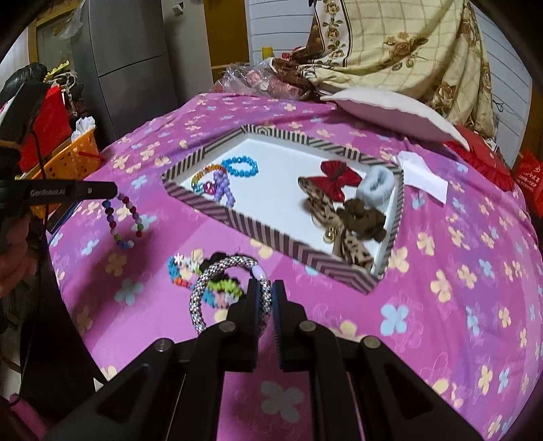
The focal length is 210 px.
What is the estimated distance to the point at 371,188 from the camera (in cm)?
24.4

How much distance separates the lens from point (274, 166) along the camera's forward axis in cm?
34.8

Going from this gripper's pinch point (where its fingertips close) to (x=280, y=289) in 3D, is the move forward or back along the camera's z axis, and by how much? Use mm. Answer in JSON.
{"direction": "back", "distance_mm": 19}

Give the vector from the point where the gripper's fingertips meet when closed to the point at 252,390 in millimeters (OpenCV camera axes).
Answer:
(-9, 99, 10)

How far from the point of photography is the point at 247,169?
347 mm

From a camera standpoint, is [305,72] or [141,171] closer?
[141,171]

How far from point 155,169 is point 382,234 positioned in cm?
42.7

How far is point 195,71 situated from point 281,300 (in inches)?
71.77

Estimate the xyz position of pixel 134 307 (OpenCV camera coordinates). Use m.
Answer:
(-0.144, 0.085, 0.192)

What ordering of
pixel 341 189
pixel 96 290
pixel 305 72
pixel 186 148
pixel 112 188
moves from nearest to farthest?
pixel 112 188
pixel 96 290
pixel 341 189
pixel 186 148
pixel 305 72

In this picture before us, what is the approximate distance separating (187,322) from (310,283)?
13.2 centimetres

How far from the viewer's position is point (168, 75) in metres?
1.048

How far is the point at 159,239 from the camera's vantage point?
257mm

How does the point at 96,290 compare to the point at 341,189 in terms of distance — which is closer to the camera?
the point at 96,290

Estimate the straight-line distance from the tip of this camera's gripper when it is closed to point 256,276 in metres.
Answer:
0.009

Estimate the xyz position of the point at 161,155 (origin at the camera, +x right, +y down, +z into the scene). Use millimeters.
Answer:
(-223, -168, 400)

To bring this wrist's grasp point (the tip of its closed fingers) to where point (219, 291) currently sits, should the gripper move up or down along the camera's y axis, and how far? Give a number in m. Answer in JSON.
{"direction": "down", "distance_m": 0.022}

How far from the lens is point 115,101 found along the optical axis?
829mm

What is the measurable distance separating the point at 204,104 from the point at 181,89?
1154 mm

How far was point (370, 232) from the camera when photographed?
8.37 inches

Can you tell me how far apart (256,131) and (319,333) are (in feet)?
1.381

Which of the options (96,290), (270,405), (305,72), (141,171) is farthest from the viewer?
(305,72)

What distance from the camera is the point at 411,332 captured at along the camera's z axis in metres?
0.153

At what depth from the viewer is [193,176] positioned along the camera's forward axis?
0.333 m

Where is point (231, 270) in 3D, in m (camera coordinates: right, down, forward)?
(-0.033, 0.042, 0.219)

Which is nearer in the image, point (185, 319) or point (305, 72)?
point (185, 319)

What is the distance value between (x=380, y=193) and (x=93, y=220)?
0.472 meters
